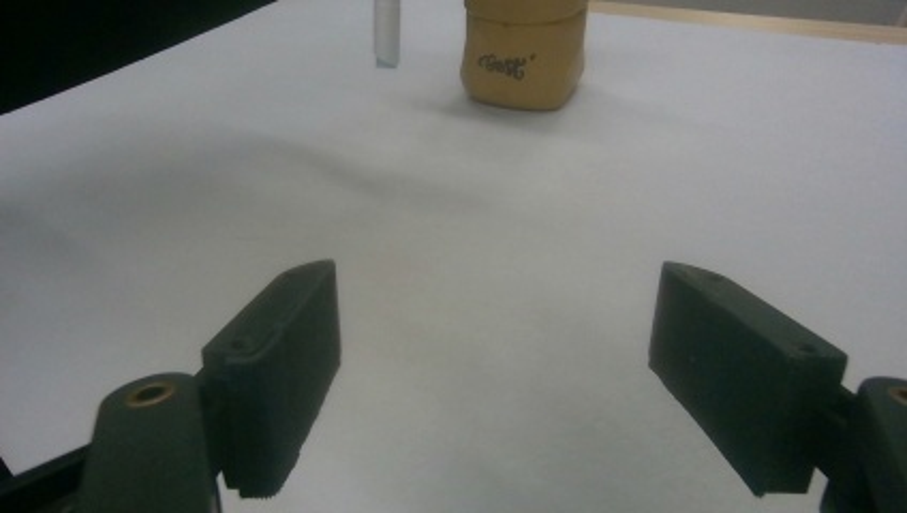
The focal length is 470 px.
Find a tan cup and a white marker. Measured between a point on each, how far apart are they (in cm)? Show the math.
Tan cup: pixel (525, 58), depth: about 28.5 cm
White marker: pixel (388, 26), depth: about 21.9 cm
Gap in the image plane: about 7.6 cm
Depth gap = 28.5 - 21.9 = 6.6 cm
Total distance = sqrt(gap in the image plane^2 + depth gap^2) = sqrt(7.6^2 + 6.6^2) = 10.1 cm
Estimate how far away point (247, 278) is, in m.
0.227
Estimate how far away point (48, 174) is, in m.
0.320
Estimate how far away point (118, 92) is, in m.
0.408
